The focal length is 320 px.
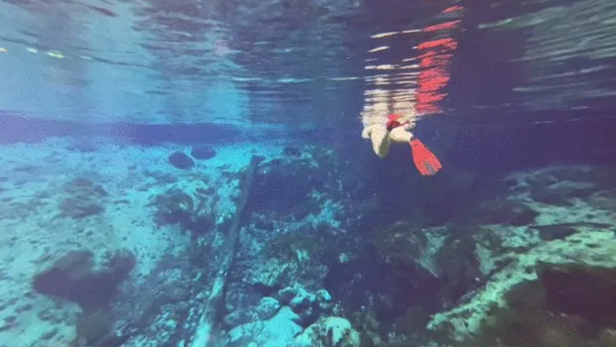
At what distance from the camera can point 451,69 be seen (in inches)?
549

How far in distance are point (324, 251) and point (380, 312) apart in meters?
4.23

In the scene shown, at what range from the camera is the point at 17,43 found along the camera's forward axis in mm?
15870

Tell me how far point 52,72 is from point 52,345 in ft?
60.7

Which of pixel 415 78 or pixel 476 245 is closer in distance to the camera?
pixel 476 245

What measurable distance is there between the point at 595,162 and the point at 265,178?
17.8 meters

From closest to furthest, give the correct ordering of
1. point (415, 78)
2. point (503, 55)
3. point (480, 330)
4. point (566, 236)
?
point (480, 330), point (566, 236), point (503, 55), point (415, 78)

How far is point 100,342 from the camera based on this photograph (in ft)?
34.2

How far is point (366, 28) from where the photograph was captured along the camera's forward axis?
10.4 m

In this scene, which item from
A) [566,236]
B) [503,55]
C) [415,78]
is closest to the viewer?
[566,236]

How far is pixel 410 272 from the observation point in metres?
11.1

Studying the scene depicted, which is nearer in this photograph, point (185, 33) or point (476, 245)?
point (476, 245)

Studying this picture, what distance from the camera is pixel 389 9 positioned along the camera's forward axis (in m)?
9.01

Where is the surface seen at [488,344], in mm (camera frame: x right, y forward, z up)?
(3852, 6967, -3651)

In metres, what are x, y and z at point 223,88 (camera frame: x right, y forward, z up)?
(-5.68, 21.53, 5.71)

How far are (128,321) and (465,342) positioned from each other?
1079cm

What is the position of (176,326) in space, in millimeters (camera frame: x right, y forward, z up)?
(-4633, 11322, -5368)

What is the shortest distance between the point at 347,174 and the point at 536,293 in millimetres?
14587

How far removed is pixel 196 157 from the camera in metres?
27.4

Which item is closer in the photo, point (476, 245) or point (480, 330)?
point (480, 330)

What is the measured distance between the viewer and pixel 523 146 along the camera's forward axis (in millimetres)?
21015

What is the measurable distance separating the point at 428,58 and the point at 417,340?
32.4 ft

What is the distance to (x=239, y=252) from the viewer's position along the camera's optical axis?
1520 centimetres
